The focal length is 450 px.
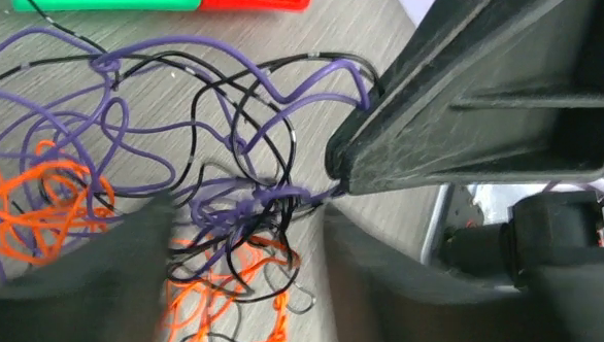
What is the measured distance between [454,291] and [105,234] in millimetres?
73

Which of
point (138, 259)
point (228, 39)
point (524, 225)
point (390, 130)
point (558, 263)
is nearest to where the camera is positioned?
point (138, 259)

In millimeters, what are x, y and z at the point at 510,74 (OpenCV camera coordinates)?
(57, -27, 127)

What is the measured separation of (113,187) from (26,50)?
0.305 ft

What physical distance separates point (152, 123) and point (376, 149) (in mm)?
205

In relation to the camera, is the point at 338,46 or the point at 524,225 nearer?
the point at 524,225

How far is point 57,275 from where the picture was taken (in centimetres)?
7.3

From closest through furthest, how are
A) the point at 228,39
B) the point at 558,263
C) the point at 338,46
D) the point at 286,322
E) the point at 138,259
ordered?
the point at 138,259, the point at 286,322, the point at 228,39, the point at 558,263, the point at 338,46

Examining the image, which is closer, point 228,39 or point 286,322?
point 286,322

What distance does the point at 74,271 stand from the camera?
0.07 meters

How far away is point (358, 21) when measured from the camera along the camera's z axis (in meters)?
0.50

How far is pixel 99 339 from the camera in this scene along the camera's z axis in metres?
0.07

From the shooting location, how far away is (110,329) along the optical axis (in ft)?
0.25

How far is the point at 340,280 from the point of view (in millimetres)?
105

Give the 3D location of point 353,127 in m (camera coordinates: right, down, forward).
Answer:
(0.013, -0.012, 0.122)

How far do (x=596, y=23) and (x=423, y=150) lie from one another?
60 mm

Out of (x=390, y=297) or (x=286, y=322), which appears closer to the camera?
(x=390, y=297)

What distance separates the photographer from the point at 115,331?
0.08m

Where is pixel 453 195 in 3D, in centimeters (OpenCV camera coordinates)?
(17.1, 2.7, 53.1)

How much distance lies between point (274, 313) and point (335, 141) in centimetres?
22.6

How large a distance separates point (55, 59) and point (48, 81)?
16 mm

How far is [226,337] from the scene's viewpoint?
286mm

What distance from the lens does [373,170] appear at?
0.12 m
